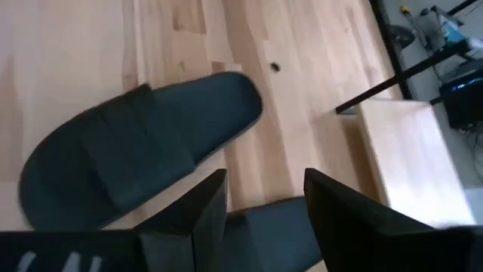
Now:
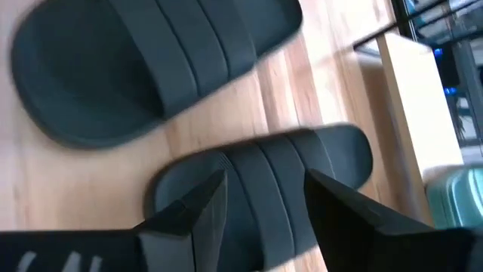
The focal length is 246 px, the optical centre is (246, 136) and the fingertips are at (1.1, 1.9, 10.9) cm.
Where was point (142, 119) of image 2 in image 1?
[106, 215]
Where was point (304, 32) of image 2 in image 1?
[277, 104]
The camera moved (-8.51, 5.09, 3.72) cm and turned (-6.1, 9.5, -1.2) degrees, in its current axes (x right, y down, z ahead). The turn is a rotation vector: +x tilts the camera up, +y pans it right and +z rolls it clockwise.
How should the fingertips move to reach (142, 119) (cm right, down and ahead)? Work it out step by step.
Match in image 1: (106, 215)
Lens distortion: small
Corrected for the turn = (106, 215) rotated by (6.1, -9.5, 1.2) degrees = (50, 191)
Parallax in x = 50 - 142 = -92 px
Pixels from centre = 50 - 246 = -196 px
Depth = (focal length × move right - pixels from centre × move ahead) / parallax = (246 × (-8.51) - (-196) × 3.72) / (-92) = (-2093.46 - (-729.12)) / (-92) = -1364.34 / (-92) = 14.8 cm
Right of the camera = (x - centre x) × depth / focal length = (142 - 246) × 14.8 / 246 = -6.3 cm
Down from the camera = (y - centre y) × depth / focal length = (119 - 136) × 14.8 / 246 = -1.0 cm
From the fingertips = (right, down, depth) - fingertips = (-6.3, -1.0, 14.8) - (1.1, 1.9, 10.9) = (-7.4, -2.9, 3.9) cm
Between the fingers? no
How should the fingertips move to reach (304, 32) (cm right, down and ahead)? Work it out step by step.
Match in image 1: (277, 104)
Lens distortion: small
Corrected for the turn = (277, 104) rotated by (6.1, -9.5, 1.2) degrees = (237, 77)
Parallax in x = 237 - 304 = -67 px
Pixels from centre = 237 - 246 = -9 px
Depth = (focal length × move right - pixels from centre × move ahead) / parallax = (246 × (-8.51) - (-9) × 3.72) / (-67) = (-2093.46 - (-33.48)) / (-67) = -2059.98 / (-67) = 30.7 cm
Right of the camera = (x - centre x) × depth / focal length = (304 - 246) × 30.7 / 246 = 7.2 cm
Down from the camera = (y - centre y) × depth / focal length = (32 - 136) × 30.7 / 246 = -13.0 cm
From the fingertips = (right, down, depth) - fingertips = (7.2, -13.0, 30.7) - (1.1, 1.9, 10.9) = (6.1, -14.9, 19.8) cm
Between the fingers? no
